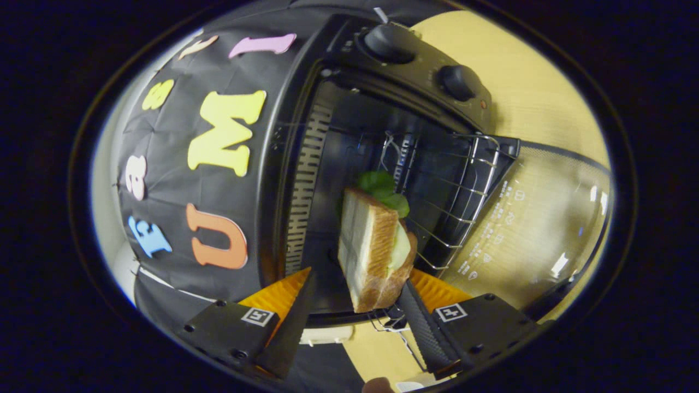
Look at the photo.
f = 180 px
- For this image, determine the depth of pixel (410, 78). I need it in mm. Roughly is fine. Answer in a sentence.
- The range from the camera to pixel (410, 78) is 85 mm.
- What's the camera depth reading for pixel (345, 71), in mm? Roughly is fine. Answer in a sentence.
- The estimated depth of pixel (345, 71) from the camera is 78 mm.
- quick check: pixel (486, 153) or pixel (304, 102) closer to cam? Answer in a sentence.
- Comparing how far pixel (486, 153) and pixel (304, 102) are from the camera, the nearer is pixel (304, 102).
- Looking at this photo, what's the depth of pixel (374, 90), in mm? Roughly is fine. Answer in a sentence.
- Pixel (374, 90) has a depth from the camera of 91 mm.
